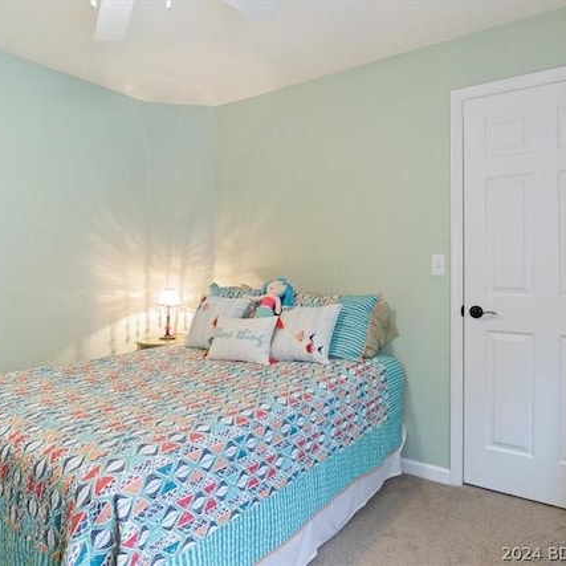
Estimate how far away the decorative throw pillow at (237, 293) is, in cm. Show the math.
Edge pixels: (207, 290), (257, 304)
True size ≈ 32.9 cm
Size in the image = √((257 − 207)² + (304 − 290)²) = 52 px
Focal length ≈ 460 px
Depth = focal length × true size ÷ size in the image = 460 × 32.9 ÷ 52 = 291.0 cm
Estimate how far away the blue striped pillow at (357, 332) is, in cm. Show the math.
Edge pixels: (360, 295), (347, 359)
True size ≈ 34.2 cm
Size in the image = √((360 − 347)² + (359 − 295)²) = 65 px
Depth = focal length × true size ÷ size in the image = 460 × 34.2 ÷ 65 = 242.0 cm
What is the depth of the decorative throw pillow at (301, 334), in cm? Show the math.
Edge pixels: (271, 358), (339, 305)
True size ≈ 43.6 cm
Size in the image = √((339 − 271)² + (358 − 305)²) = 86 px
Depth = focal length × true size ÷ size in the image = 460 × 43.6 ÷ 86 = 233.2 cm
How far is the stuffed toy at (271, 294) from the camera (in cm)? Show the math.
Edge pixels: (255, 298), (295, 298)
True size ≈ 23.2 cm
Size in the image = 295 − 255 = 40 px
Depth = focal length × true size ÷ size in the image = 460 × 23.2 ÷ 40 = 266.8 cm
